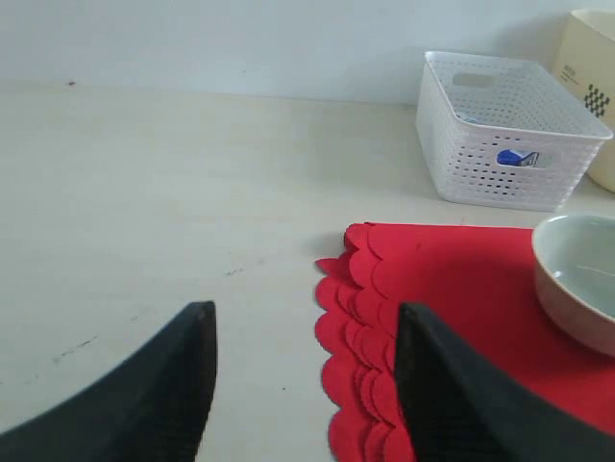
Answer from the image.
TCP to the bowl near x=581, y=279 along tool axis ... 241 mm
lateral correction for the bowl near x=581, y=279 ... right
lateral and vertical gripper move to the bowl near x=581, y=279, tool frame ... right by 221 mm and down by 116 mm
